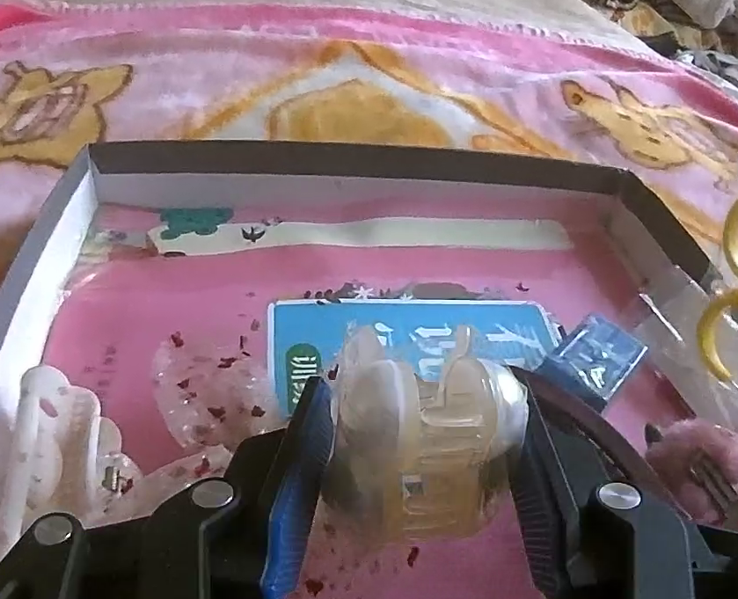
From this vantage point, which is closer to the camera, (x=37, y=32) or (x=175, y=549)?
(x=175, y=549)

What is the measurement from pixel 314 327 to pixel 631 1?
1.547 meters

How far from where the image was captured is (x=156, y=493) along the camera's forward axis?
0.126m

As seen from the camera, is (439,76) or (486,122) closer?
(486,122)

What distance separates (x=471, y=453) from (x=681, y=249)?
0.216 m

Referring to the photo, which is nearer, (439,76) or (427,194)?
(427,194)

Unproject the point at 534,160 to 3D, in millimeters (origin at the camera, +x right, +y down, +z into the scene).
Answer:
(90, -75, 279)

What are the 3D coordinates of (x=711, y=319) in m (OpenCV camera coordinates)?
(0.124, 0.009, 0.170)

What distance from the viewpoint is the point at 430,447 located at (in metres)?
0.089

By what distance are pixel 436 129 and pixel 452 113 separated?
0.035m

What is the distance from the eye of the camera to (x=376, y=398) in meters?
0.090

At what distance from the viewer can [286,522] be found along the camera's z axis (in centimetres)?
7.9

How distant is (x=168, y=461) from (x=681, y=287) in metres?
0.230

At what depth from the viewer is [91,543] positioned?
73 mm

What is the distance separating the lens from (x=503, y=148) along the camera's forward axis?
37.0 centimetres

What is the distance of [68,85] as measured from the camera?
36.2 centimetres

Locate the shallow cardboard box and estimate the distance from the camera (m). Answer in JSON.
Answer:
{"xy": [1, 310], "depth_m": 0.161}

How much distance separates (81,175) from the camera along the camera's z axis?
230 millimetres
